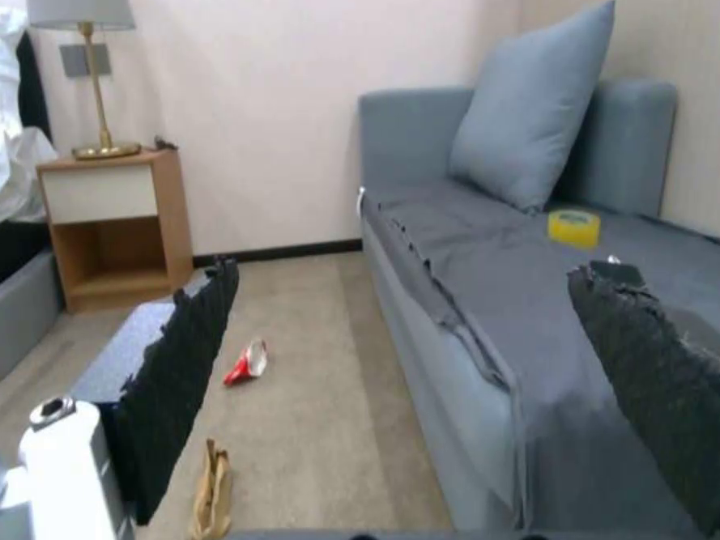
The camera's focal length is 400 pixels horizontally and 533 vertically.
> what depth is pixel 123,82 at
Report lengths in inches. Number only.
66.6
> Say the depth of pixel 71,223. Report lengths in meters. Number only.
1.557
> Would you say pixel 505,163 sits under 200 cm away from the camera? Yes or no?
yes
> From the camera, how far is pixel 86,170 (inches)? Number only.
56.5
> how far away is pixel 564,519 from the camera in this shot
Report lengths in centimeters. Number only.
49.4
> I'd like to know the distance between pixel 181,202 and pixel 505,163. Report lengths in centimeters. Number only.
135.6
